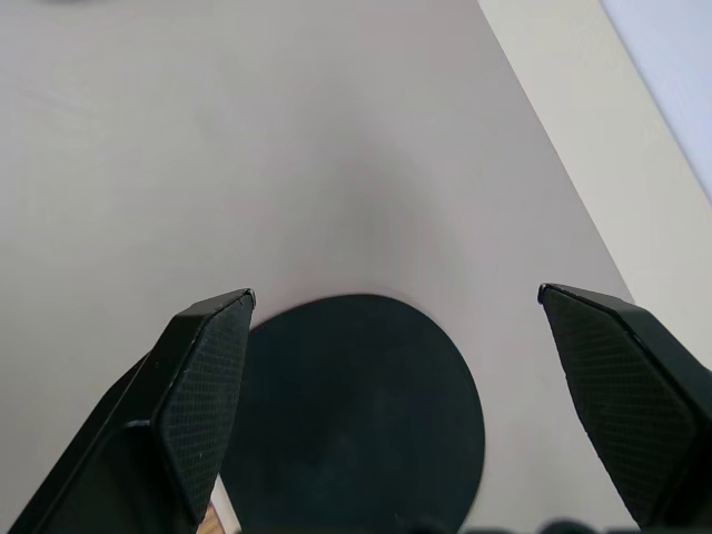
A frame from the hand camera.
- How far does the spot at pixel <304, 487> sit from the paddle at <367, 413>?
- 1.7in or so.
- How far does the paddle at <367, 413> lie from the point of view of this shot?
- Estimated at 8.2in.
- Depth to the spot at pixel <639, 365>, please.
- Roughly 2.7in.
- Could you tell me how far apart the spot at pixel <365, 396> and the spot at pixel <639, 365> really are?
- That's roughly 6.2in.
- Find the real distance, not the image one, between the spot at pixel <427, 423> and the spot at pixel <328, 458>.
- Roughly 2.3in in a straight line.
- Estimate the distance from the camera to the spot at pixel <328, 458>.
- I'd say 7.5in.
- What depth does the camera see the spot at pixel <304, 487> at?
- Around 7.2in.
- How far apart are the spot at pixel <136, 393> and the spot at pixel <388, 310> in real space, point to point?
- It's about 7.2in.
